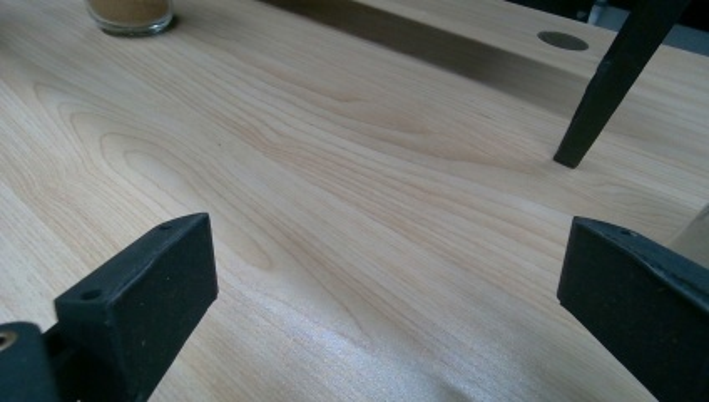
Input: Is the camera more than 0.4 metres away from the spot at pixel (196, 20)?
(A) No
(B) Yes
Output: (A) No
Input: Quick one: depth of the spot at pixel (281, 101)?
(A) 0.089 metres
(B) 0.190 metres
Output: (B) 0.190 metres
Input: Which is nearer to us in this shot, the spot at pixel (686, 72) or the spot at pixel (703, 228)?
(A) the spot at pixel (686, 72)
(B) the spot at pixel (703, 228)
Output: (B) the spot at pixel (703, 228)
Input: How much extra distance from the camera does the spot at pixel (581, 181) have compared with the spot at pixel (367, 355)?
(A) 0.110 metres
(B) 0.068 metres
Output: (B) 0.068 metres
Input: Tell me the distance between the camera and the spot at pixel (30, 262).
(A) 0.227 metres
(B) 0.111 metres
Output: (B) 0.111 metres
